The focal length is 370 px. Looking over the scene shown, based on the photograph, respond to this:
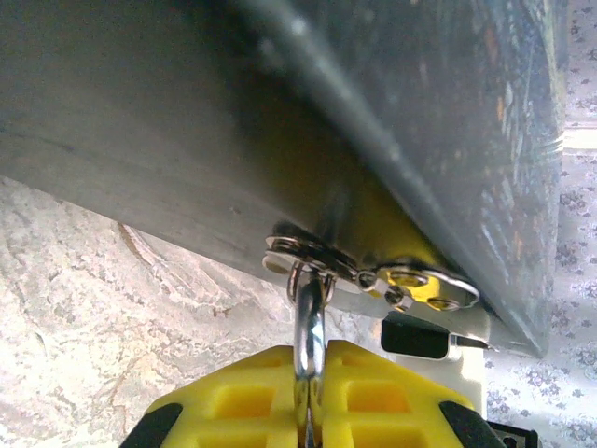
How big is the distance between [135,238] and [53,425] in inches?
2.48

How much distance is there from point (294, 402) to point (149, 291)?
0.302 feet

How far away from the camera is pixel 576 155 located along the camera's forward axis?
737 mm

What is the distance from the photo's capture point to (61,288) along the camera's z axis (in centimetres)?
11.0

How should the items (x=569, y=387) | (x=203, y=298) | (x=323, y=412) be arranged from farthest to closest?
(x=569, y=387) > (x=203, y=298) > (x=323, y=412)

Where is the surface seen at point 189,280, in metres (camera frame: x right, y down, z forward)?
(-0.047, 0.023, 0.151)

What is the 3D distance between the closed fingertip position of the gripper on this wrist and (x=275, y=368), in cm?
2.0

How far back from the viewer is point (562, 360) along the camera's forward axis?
61.2 cm

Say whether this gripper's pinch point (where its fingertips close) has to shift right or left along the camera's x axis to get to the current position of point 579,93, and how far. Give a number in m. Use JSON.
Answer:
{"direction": "right", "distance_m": 0.502}

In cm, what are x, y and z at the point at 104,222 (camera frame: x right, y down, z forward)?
(-6.4, -0.1, 11.8)

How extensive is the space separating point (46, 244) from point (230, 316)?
0.294 ft

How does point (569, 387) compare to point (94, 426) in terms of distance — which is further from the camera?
point (569, 387)

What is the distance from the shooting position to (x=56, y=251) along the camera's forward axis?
0.107 metres

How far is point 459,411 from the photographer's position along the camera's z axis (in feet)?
0.193

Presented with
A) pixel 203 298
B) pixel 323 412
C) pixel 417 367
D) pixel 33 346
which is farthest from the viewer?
pixel 417 367

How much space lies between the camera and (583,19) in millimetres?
540

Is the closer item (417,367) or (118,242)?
(118,242)

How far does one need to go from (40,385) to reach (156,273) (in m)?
0.048

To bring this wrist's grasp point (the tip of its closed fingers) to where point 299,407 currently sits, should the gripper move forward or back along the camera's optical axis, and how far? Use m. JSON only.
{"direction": "back", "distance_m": 0.031}

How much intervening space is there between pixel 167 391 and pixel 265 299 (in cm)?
6.5

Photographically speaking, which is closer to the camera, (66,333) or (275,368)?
(275,368)

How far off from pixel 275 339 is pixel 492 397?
594 mm

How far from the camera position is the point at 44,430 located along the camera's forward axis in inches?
4.39

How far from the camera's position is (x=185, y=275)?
14.9cm

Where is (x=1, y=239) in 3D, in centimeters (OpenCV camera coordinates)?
(-7.9, 0.4, 9.5)

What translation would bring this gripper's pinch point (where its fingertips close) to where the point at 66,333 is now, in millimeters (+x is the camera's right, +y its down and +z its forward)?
(-75, -1, 20)

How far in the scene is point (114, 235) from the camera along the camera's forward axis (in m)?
0.121
